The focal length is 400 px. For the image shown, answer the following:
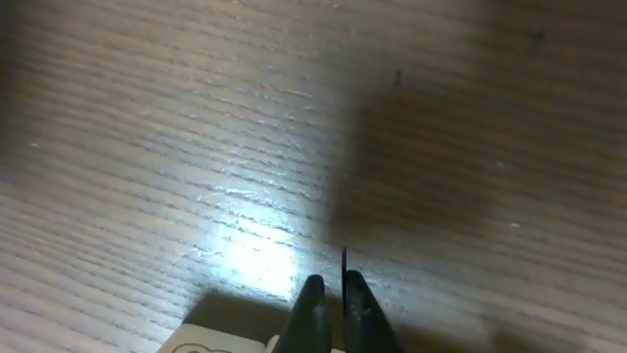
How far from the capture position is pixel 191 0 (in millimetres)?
114

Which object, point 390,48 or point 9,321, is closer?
point 390,48

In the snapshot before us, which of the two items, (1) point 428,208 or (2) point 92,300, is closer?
(1) point 428,208

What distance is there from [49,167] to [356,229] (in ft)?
0.331

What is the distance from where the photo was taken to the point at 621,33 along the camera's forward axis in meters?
0.098

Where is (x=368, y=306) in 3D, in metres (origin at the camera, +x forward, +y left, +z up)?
(0.076, -0.011, -0.025)

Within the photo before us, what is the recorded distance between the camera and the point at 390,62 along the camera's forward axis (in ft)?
0.354

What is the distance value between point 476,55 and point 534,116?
0.075 ft

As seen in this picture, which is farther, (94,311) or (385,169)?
(94,311)

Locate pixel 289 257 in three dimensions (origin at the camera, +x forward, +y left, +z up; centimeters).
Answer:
(12.2, 0.7, -2.5)

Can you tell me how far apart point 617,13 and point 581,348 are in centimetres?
9.3

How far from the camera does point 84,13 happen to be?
11.9 centimetres

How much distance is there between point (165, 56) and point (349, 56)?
0.179ft

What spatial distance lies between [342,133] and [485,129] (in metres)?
0.040

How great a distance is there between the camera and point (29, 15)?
0.400 feet

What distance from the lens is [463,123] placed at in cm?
10.8

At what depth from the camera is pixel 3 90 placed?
12.7 centimetres

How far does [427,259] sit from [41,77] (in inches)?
5.17

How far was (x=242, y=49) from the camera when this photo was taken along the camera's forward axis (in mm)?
114

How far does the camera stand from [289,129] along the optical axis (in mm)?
116

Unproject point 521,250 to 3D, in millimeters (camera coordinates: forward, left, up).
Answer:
(111, -60, -21)
